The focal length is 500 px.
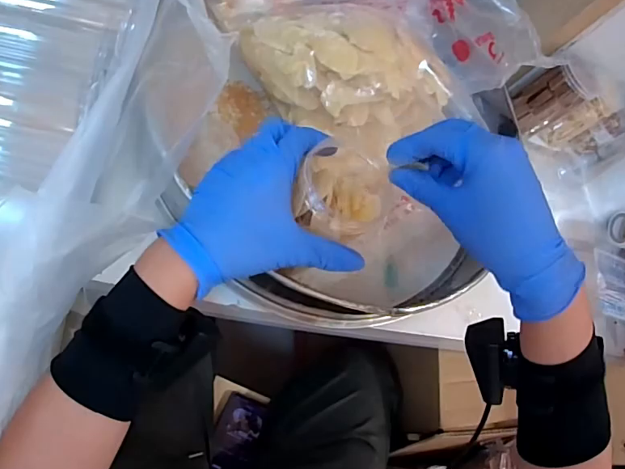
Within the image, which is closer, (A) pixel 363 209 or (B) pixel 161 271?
(B) pixel 161 271

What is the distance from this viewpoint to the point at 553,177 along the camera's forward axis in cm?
71.6

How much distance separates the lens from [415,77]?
0.494 metres

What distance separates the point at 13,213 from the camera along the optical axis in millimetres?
240

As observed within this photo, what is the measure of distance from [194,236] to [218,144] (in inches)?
7.45

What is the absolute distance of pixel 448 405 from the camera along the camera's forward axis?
613 mm

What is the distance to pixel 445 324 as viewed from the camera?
1.772 feet

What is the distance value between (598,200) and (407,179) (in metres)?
0.568

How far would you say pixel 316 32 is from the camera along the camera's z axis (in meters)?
0.465

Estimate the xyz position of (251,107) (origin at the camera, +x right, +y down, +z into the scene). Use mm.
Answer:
(-64, -137, 520)

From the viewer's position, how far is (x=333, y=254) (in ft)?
1.190

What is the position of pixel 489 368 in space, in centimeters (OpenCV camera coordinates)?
(14.0, 10.2, 36.0)

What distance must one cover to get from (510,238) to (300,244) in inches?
5.67

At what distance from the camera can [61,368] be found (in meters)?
0.297

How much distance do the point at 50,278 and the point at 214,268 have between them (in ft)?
0.347

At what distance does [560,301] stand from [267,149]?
0.225 metres

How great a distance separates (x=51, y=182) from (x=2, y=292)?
7.3cm

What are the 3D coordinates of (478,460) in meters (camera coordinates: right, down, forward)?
(0.248, 0.323, 0.641)

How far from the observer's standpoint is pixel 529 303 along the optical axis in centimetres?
29.7
